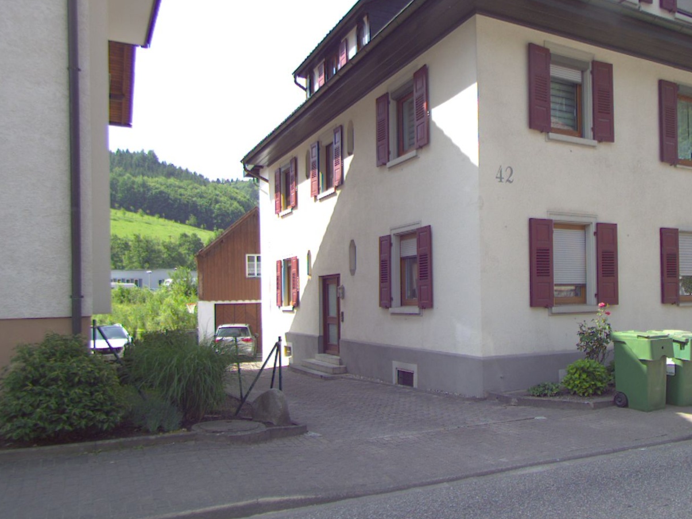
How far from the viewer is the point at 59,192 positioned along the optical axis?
22.3 ft

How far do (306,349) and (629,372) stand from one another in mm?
10048

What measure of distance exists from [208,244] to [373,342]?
18004 mm

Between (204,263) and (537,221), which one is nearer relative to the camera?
(537,221)

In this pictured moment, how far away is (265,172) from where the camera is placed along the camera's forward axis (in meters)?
20.3

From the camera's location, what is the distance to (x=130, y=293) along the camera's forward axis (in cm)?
7550

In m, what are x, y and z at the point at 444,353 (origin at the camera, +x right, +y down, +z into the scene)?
(1.77, 1.61, 9.91)

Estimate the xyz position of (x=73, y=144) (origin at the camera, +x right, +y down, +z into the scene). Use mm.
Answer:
(-3126, -1260, 6866)

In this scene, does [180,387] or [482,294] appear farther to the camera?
[482,294]

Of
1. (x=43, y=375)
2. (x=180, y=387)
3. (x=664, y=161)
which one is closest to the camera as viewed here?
(x=43, y=375)

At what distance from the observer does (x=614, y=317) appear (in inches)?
416

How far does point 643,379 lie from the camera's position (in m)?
7.60

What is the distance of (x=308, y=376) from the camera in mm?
13861

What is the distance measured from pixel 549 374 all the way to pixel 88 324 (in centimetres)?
729

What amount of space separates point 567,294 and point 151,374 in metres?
9.26

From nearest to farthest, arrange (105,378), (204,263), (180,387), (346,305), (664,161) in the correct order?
(105,378) < (180,387) < (664,161) < (346,305) < (204,263)

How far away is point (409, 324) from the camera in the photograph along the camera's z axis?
11.1 metres

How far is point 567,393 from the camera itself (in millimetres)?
8342

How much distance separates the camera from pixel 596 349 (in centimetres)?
1003

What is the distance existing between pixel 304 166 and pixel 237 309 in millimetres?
14449

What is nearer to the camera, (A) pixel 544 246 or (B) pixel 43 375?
(B) pixel 43 375

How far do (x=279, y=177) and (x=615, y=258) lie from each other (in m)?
11.5

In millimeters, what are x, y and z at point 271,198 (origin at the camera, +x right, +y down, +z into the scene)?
(-2450, -1943, 19397)
